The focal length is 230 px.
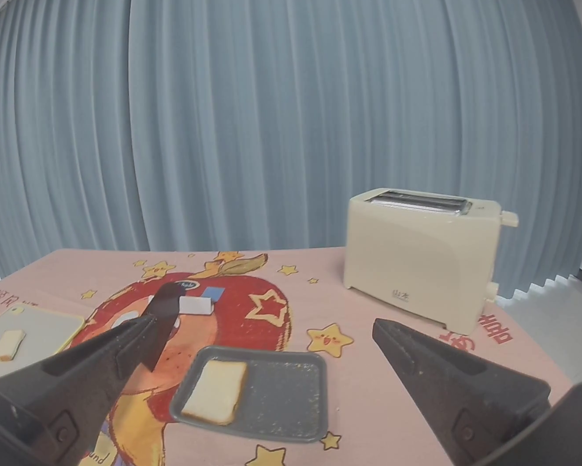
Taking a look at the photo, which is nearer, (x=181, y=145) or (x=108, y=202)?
(x=181, y=145)

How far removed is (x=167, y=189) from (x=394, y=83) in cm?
118.1

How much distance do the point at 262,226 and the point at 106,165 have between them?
2.980 ft

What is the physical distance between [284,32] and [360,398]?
46.86 inches

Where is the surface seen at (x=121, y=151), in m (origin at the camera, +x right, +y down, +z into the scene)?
(-0.840, -0.391, 0.909)

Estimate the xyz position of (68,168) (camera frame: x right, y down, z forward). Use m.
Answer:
(-1.364, -0.367, 0.977)

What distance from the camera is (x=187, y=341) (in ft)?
0.962

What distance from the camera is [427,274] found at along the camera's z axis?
286mm

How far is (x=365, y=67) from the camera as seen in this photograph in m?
0.839

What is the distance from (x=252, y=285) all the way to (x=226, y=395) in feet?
0.763

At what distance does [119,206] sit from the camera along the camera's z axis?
103.4 cm

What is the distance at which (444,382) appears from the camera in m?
0.058

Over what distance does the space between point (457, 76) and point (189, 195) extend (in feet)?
4.719

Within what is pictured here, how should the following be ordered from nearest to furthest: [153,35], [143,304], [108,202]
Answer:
[143,304]
[153,35]
[108,202]

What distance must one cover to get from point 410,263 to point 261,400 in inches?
9.86

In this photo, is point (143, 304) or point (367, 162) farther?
point (367, 162)

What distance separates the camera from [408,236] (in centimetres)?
29.3

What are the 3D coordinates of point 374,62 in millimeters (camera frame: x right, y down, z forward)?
(390, -740, 828)

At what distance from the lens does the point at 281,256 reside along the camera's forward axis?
541mm

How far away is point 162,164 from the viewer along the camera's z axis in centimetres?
98.9

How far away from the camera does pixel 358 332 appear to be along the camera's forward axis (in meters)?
0.306

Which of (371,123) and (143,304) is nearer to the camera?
(143,304)

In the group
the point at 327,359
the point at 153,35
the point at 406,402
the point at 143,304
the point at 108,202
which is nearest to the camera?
the point at 406,402
